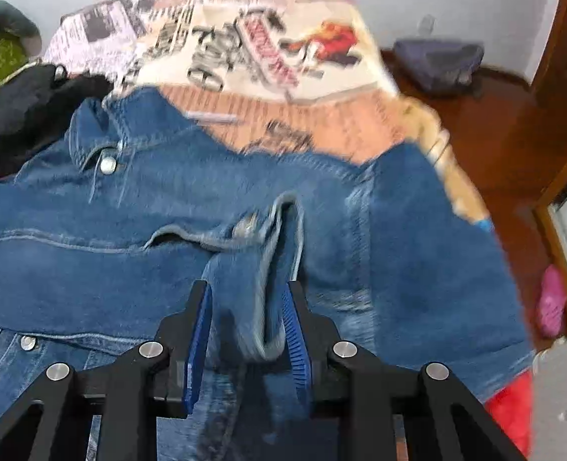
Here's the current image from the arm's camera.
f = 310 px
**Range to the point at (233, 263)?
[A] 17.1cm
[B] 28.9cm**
A

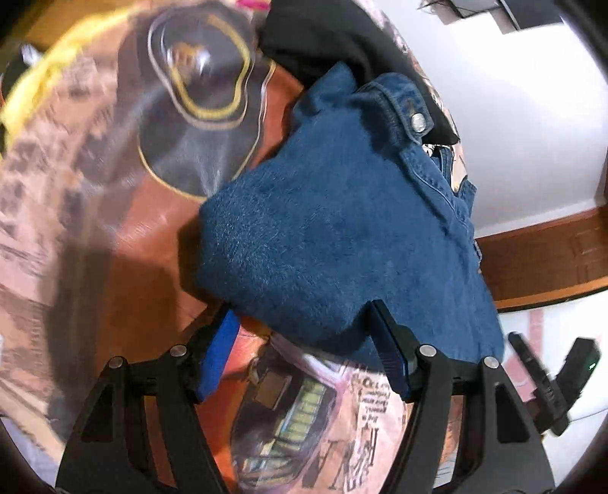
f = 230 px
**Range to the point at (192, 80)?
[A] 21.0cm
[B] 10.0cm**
B

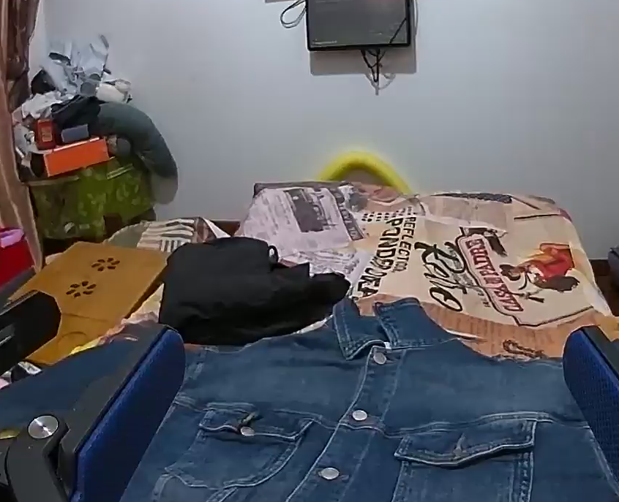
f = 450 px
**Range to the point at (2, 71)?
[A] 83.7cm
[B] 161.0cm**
B

